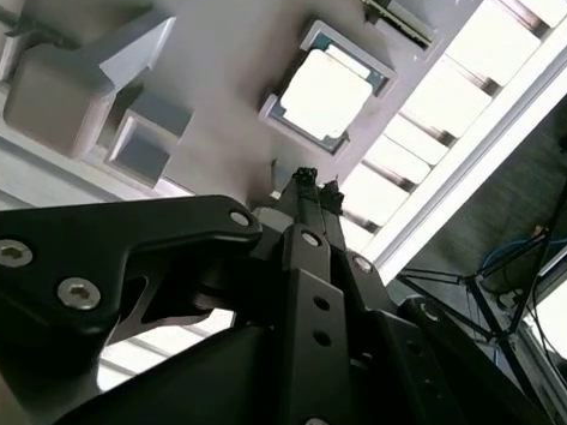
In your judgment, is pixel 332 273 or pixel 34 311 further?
pixel 332 273

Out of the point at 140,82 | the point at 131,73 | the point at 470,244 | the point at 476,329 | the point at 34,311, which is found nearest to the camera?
the point at 34,311

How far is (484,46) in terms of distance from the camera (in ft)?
0.948

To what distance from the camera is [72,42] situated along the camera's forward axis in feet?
0.917

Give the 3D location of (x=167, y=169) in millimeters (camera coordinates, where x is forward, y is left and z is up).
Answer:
(320, 78, 28)

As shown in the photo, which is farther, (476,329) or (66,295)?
(476,329)

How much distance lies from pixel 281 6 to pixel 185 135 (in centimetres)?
9.7

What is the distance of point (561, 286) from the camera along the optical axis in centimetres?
126.0

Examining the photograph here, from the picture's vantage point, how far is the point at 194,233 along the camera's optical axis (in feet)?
0.329

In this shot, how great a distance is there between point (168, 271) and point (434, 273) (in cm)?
125.6

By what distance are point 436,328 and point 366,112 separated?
0.689 ft

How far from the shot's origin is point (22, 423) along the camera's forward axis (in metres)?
0.062

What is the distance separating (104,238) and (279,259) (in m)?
0.042

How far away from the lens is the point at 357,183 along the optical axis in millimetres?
332

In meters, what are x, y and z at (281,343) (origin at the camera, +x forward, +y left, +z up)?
(0.079, 0.000, -0.022)

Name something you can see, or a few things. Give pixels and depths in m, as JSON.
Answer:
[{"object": "cpu", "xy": [326, 96], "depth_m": 0.280}]

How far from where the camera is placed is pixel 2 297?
0.066 m

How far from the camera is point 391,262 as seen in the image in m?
0.364
